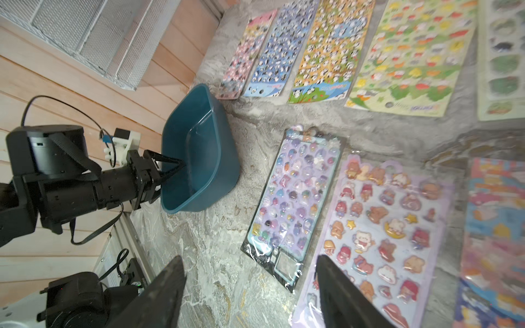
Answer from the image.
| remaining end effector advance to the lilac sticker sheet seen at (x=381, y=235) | 0.075 m |
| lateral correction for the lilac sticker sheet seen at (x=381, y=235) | right |
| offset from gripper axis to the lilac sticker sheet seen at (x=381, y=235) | right by 0.132 m / down by 0.059 m |
